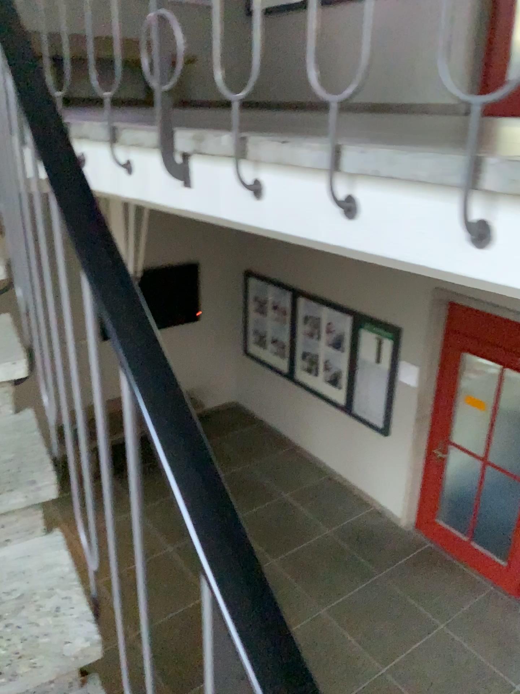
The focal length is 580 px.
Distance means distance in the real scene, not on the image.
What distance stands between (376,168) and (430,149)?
0.32 feet

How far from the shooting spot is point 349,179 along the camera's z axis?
114 cm

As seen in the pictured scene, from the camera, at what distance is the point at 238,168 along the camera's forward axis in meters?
1.40

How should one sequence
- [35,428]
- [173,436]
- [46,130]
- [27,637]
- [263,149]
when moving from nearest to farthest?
[173,436] < [46,130] < [27,637] < [263,149] < [35,428]

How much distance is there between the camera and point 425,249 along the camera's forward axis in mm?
1066

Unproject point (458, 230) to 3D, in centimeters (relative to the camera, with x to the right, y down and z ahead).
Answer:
(34, -19, 100)

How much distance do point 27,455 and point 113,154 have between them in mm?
974

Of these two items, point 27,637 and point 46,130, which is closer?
point 46,130

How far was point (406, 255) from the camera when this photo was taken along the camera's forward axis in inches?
43.8

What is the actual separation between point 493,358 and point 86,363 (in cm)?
436

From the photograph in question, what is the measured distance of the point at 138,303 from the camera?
628 mm

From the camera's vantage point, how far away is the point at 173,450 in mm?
517

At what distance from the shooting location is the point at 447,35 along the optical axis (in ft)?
13.6

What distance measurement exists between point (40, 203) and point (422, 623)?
4.78m

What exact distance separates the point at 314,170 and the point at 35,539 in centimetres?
99

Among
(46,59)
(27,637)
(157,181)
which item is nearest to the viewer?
(27,637)

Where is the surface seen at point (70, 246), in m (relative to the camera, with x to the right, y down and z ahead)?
(-0.27, -0.13, 0.84)

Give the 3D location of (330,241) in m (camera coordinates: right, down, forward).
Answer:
(0.15, -0.21, 1.24)

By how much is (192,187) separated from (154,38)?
0.37 meters

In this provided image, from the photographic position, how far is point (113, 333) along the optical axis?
0.62m

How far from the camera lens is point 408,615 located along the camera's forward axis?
15.9 ft

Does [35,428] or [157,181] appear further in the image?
[157,181]
